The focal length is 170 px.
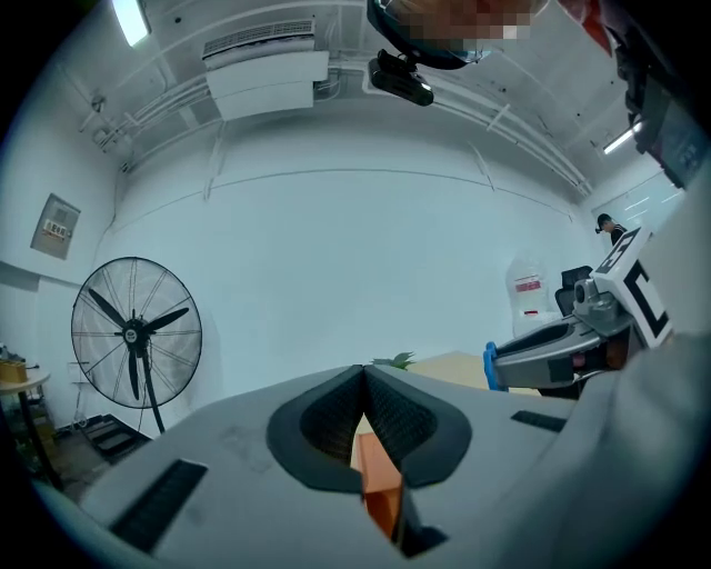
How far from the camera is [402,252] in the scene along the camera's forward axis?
3.337 feet

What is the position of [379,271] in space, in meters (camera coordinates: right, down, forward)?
(0.116, -0.074, 0.971)

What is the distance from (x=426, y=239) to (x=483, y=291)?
1.881ft

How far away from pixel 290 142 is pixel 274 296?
1.293 metres

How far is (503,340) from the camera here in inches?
39.48

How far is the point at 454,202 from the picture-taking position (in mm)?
1179

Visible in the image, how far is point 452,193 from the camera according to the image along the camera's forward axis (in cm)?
119.8

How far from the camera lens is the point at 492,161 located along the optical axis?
1464mm

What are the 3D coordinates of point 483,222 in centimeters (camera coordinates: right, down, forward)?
(105.1, -52.3, 118.7)

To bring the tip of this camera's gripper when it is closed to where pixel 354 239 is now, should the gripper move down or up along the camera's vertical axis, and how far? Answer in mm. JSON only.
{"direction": "up", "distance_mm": 325}

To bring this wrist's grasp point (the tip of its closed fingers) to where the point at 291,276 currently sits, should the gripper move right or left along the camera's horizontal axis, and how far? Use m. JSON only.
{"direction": "left", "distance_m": 0.388}

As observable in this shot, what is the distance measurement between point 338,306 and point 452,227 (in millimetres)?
996

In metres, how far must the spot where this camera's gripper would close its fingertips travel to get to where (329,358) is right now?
0.831

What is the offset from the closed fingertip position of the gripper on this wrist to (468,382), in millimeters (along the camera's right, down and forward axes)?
(409, 325, 414)

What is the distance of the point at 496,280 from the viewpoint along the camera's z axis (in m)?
1.088

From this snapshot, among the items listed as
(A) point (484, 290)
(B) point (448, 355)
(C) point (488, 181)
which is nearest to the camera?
(B) point (448, 355)

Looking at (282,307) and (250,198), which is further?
(250,198)

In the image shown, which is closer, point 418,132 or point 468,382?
point 468,382

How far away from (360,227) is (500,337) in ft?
4.215

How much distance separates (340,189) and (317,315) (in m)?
0.841

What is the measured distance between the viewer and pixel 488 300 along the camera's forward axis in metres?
1.043

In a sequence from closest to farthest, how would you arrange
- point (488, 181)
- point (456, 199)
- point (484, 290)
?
point (484, 290) < point (456, 199) < point (488, 181)

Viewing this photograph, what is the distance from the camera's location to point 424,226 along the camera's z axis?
1.082m

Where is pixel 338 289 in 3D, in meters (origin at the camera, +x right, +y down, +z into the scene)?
(-0.118, 0.028, 0.921)

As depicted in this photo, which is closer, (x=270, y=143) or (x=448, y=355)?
(x=448, y=355)

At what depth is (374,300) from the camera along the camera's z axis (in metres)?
0.936

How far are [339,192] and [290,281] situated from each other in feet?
2.209
